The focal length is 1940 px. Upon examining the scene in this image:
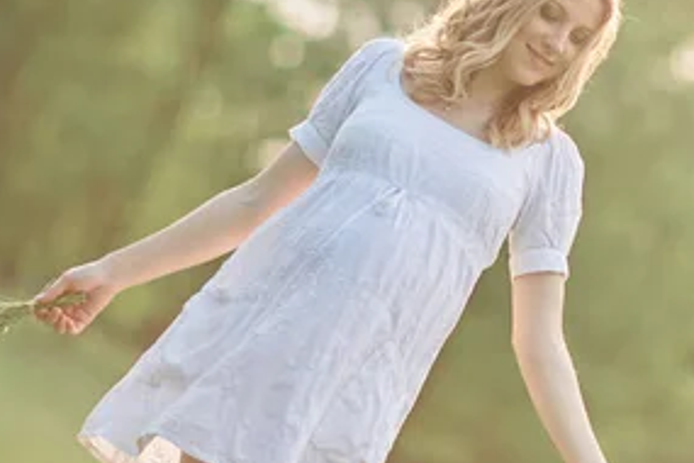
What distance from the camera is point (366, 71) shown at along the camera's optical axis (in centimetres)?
343

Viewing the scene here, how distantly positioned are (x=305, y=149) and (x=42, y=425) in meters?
13.3

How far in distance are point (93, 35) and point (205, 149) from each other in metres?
1.76

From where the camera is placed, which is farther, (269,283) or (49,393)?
(49,393)

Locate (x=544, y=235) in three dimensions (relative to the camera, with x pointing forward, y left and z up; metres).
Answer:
(3.43, -0.35, -0.01)

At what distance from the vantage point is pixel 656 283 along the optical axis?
66.6 feet

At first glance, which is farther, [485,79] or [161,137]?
[161,137]

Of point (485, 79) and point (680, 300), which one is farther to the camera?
point (680, 300)

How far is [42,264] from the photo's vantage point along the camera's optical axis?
21.2m

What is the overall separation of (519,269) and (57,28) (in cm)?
1837

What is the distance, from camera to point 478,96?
133 inches

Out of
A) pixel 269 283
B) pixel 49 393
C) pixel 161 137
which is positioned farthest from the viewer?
pixel 161 137

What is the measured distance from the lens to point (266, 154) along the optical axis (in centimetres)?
2055

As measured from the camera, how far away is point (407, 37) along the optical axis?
3584 millimetres

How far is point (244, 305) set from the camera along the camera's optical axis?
3180 mm

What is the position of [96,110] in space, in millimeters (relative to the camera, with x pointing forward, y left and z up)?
(21080, 2707, 1304)

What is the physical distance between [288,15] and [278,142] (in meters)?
1.55

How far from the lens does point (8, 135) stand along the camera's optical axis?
68.8ft

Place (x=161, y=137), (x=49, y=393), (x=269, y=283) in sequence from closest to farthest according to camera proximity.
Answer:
(x=269, y=283) → (x=49, y=393) → (x=161, y=137)

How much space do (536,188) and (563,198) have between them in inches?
2.3

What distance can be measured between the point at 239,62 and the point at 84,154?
6.43 feet

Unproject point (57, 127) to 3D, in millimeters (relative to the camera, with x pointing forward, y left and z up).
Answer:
(20928, 3102, 1110)

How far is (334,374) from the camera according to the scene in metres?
3.12
